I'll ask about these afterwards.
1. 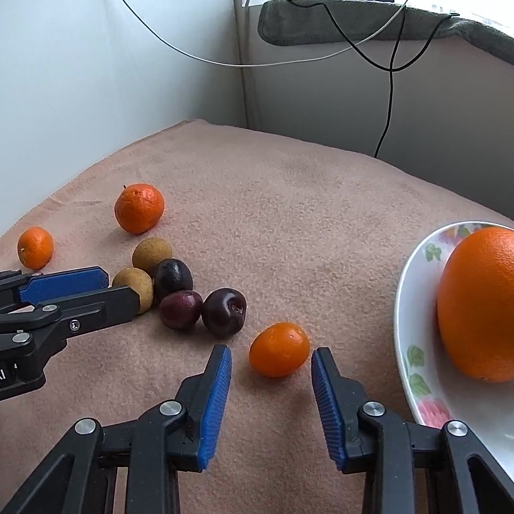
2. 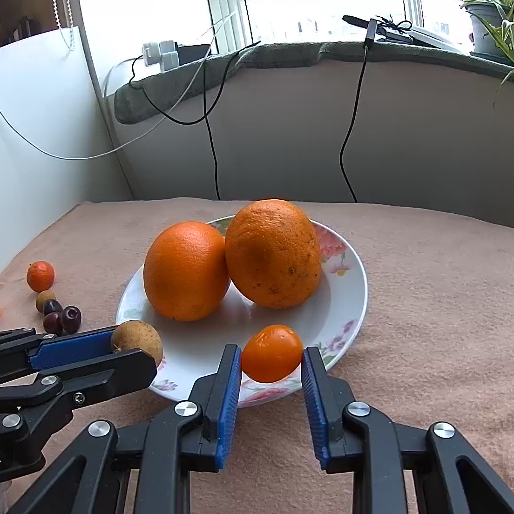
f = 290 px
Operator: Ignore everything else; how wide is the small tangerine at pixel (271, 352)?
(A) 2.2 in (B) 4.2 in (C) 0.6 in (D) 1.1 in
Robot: D
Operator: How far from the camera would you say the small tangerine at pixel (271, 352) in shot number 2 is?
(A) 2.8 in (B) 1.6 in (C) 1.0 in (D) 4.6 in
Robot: D
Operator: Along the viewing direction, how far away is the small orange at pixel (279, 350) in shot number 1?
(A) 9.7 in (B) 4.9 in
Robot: B
